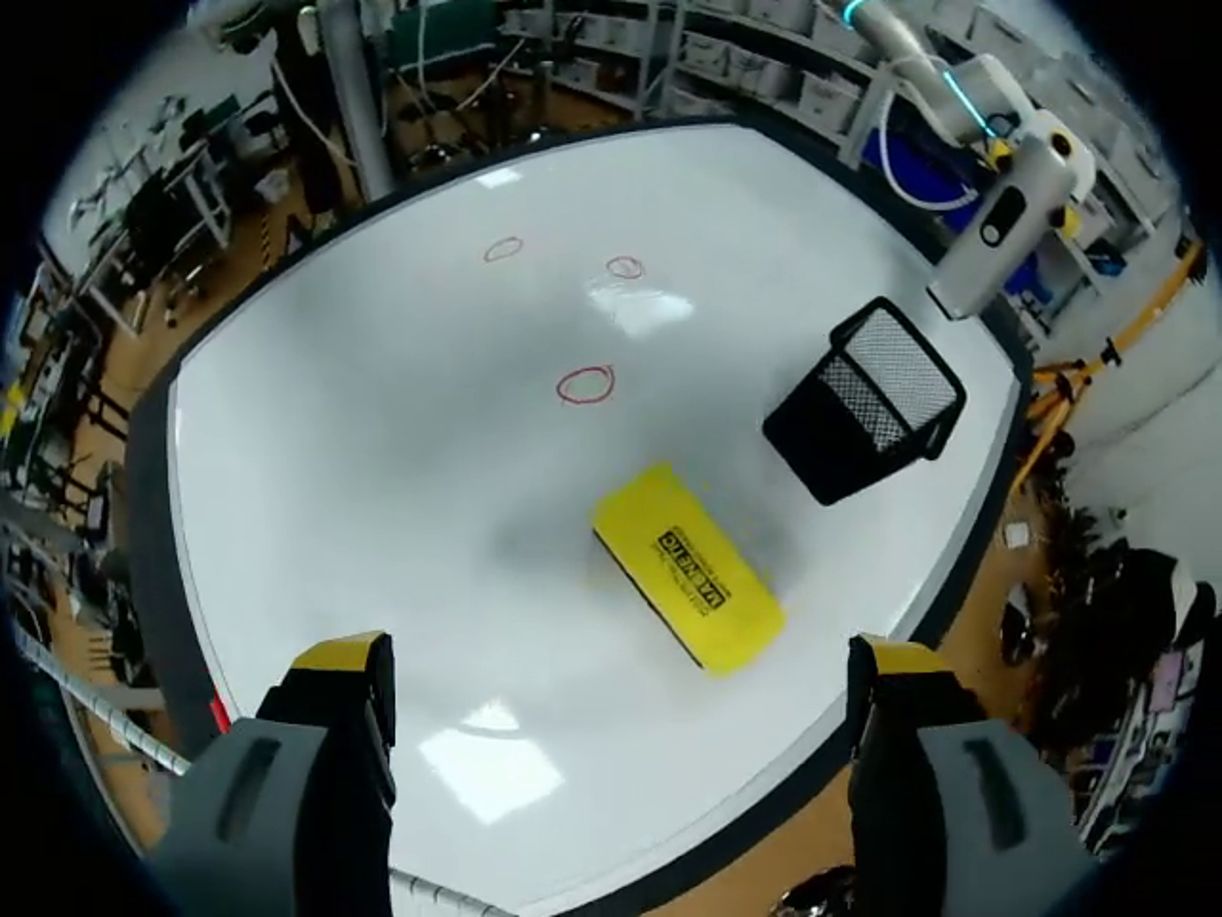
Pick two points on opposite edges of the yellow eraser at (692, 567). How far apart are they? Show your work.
Actual size ≈ 5.0 cm
Endpoints: (650, 601), (727, 539)
Apparent size = √((727 − 650)² + (601 − 539)²) = 99 px
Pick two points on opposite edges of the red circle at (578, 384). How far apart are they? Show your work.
Actual size ≈ 3.6 cm
Endpoints: (556, 384), (613, 384)
Apparent size = 613 − 556 = 57 px
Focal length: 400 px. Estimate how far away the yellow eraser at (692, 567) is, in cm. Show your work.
Distance from the camera = focal length × actual size ÷ apparent size = 400 × 5.0 ÷ 99 = 20.2 cm
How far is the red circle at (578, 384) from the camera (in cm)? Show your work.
Distance from the camera = focal length × actual size ÷ apparent size = 400 × 3.6 ÷ 57 = 25.3 cm
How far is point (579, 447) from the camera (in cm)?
23.6
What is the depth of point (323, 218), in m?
1.299
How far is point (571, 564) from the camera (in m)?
0.212
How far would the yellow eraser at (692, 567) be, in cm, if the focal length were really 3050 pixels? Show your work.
Distance from the camera = focal length × actual size ÷ apparent size = 3050 × 5.0 ÷ 99 = 154.0 cm
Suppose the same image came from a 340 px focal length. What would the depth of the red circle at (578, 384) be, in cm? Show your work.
Distance from the camera = focal length × actual size ÷ apparent size = 340 × 3.6 ÷ 57 = 21.5 cm
